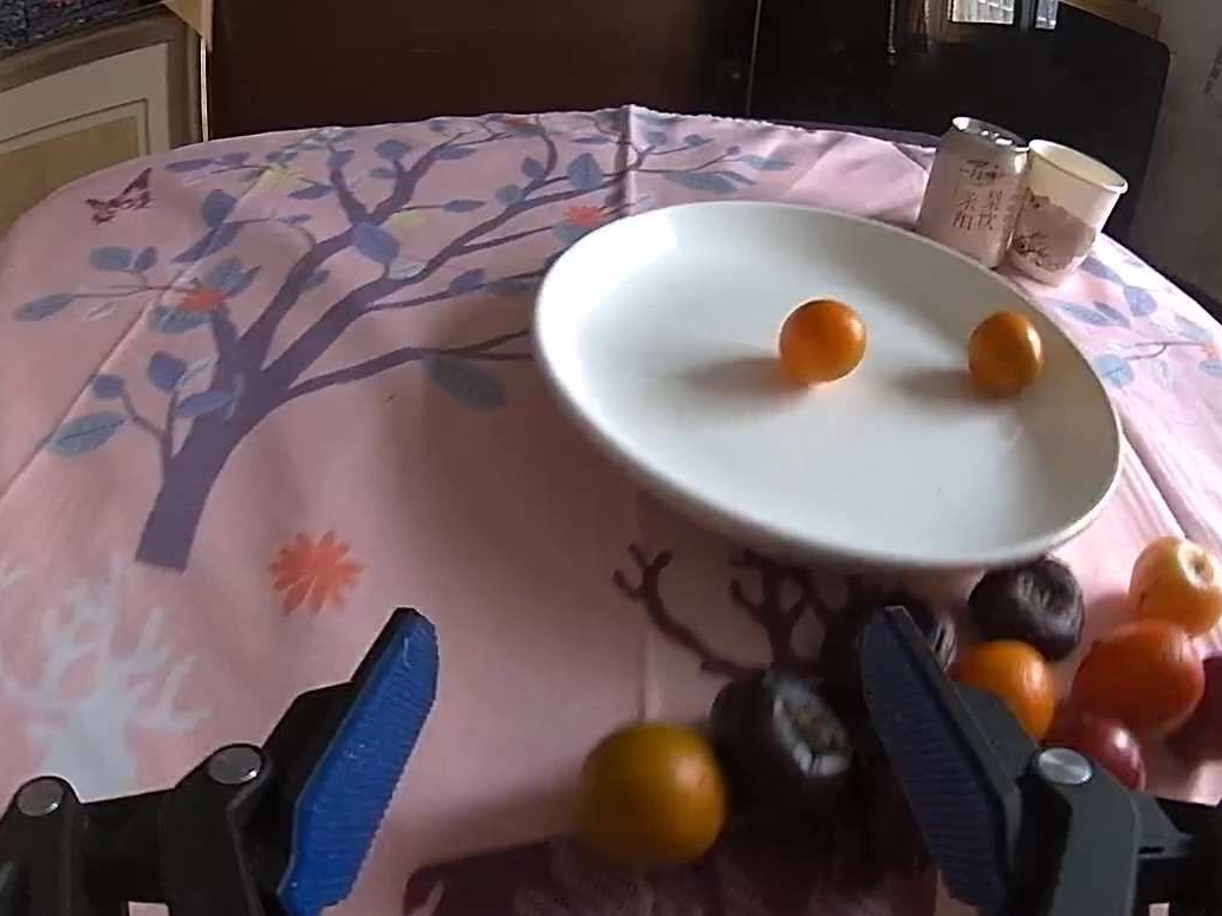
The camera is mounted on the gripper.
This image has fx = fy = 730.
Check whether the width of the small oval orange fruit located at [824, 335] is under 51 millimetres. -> yes
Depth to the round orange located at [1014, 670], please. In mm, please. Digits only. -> 178
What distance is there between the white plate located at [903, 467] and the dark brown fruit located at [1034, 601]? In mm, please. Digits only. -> 81
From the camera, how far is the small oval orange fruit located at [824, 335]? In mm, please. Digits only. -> 290
